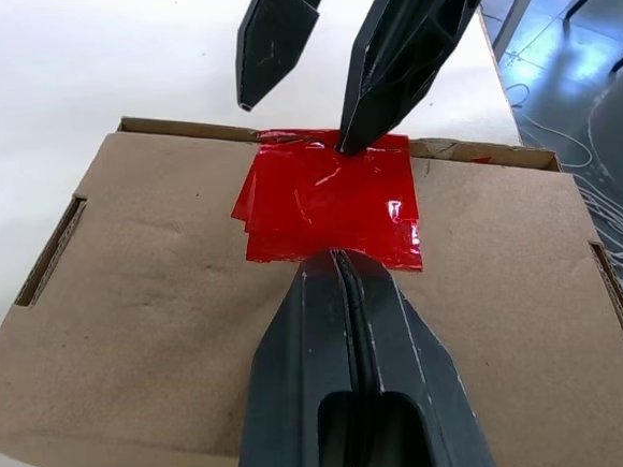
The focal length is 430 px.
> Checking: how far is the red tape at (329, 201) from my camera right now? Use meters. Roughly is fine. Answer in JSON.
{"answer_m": 0.12}
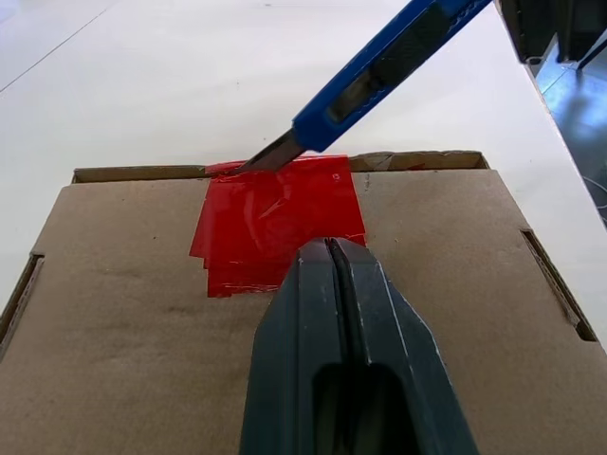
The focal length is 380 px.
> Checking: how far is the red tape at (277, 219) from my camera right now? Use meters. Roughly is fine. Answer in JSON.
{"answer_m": 0.11}
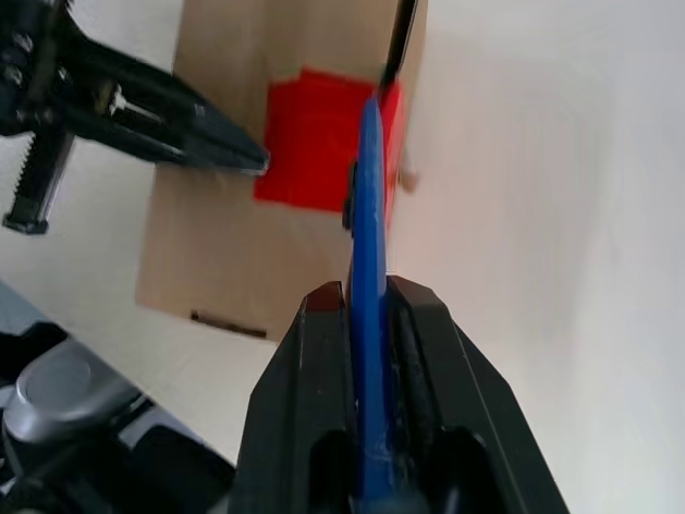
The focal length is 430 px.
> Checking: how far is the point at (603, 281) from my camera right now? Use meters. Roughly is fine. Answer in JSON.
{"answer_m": 0.18}
